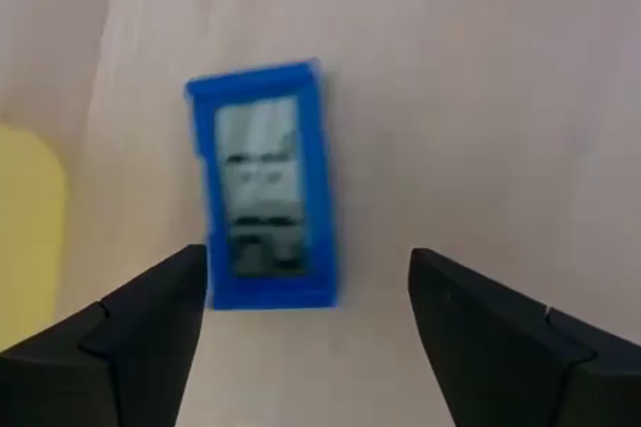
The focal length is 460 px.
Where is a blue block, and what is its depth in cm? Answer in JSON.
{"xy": [263, 209], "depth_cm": 12.1}
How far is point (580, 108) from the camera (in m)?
0.113
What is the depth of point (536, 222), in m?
0.116
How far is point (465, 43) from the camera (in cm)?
11.9
